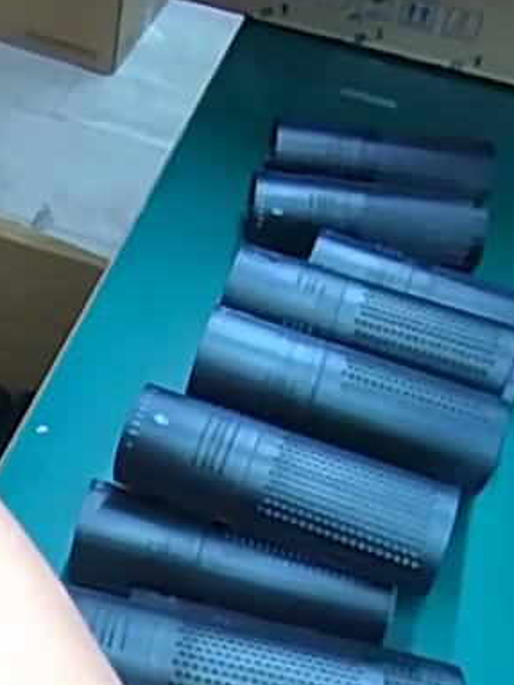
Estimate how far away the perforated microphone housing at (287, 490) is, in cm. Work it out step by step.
Endpoints: (122, 431), (448, 546)
True size ≈ 17.2 cm
Size in the image = sqrt((448 - 122)^2 + (546 - 431)^2) = 346 px
Focal length ≈ 1010 px
Depth = focal length * true size / size in the image = 1010 * 17.2 / 346 = 50.2 cm
